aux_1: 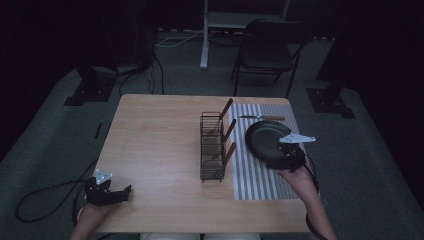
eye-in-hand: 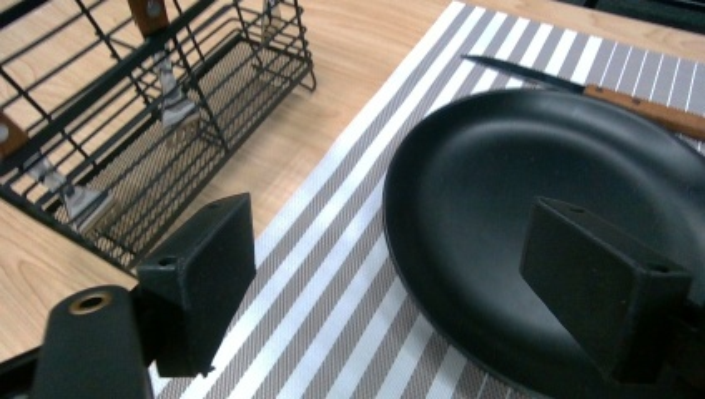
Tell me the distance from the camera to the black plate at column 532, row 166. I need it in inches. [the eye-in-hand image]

Roughly 10.1 in.

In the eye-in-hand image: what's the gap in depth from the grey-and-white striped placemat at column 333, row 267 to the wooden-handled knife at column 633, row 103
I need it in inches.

Roughly 1.8 in.

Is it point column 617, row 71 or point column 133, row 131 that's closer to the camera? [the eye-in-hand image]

Point column 133, row 131.

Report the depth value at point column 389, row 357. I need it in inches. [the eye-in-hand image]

Roughly 7.9 in.

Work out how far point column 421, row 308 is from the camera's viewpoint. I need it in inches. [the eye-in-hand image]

Roughly 7.4 in.

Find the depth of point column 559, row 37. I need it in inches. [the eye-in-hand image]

Roughly 13.4 in.

